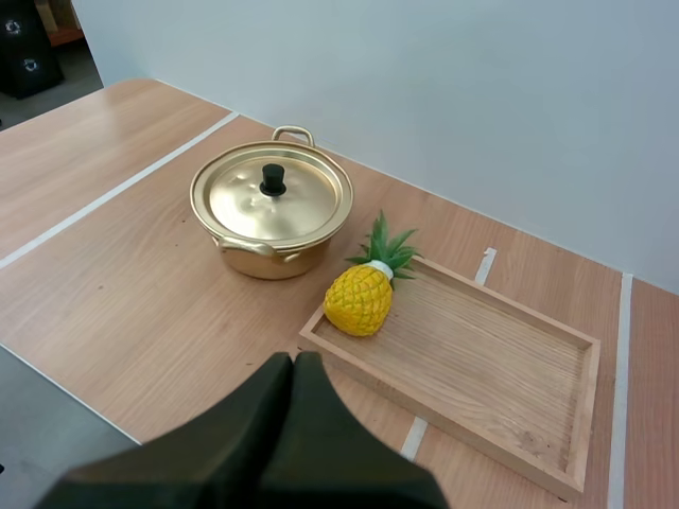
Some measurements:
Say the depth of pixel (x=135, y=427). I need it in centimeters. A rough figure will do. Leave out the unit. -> 33
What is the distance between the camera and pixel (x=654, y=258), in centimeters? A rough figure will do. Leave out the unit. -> 49
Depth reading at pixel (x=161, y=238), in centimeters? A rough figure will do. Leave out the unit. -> 47
